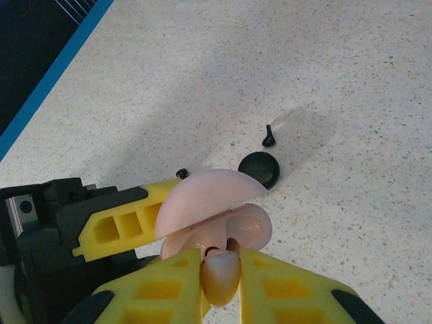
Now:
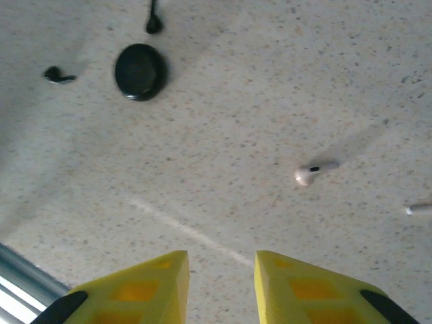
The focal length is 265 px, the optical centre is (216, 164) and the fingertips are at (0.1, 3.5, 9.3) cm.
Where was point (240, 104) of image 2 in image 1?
[343, 195]
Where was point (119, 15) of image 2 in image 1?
[240, 136]
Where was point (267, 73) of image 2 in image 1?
[363, 172]
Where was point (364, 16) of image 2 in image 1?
out of view
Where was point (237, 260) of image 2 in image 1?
out of view
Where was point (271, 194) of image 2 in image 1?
[385, 274]
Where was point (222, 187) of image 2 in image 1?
[334, 267]
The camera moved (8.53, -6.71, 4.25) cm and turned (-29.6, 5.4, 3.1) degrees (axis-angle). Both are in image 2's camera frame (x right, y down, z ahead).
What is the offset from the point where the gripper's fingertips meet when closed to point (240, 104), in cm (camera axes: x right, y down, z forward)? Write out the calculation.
Match in image 1: (343, 195)
Lens distortion: small
With the camera's turn undone = (343, 195) rotated by (29.6, -5.4, -3.1) degrees = (320, 47)
Parallax in x = 320 − 240 = 80 px
Pixels from centre = 320 − 216 = 104 px
Depth = (focal length × move right − pixels from centre × move ahead) ÷ parallax = (265 × 8.53 − 104 × 4.25) ÷ 80 = (2260.45 − 442) ÷ 80 = 1818.45 ÷ 80 = 22.7 cm
Right of the camera = (x − centre x) × depth ÷ focal length = (240 − 216) × 22.7 ÷ 265 = 2.1 cm
Down from the camera = (y − centre y) × depth ÷ focal length = (104 − 164) × 22.7 ÷ 265 = -5.1 cm
Offset = (right, down, depth) − fingertips = (2.1, -5.1, 22.7) − (0.1, 3.5, 9.3) = (2.0, -8.6, 13.4) cm
Is that point where the fingertips would close? no
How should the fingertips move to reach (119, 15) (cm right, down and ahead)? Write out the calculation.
Match in image 1: (240, 136)
Lens distortion: small
With the camera's turn undone = (240, 136) rotated by (29.6, -5.4, -3.1) degrees = (211, -26)
Parallax in x = 211 − 119 = 92 px
Pixels from centre = 211 − 216 = -5 px
Depth = (focal length × move right − pixels from centre × move ahead) ÷ parallax = (265 × 8.53 − (-5) × 4.25) ÷ 92 = (2260.45 − (-21.25)) ÷ 92 = 2281.7 ÷ 92 = 24.8 cm
Right of the camera ≈ -9.2 cm
Down from the camera ≈ -14.2 cm
Offset = (right, down, depth) − fingertips = (-9.2, -14.2, 24.8) − (0.1, 3.5, 9.3) = (-9.3, -17.7, 15.5) cm
Is that point where the fingertips would close? no
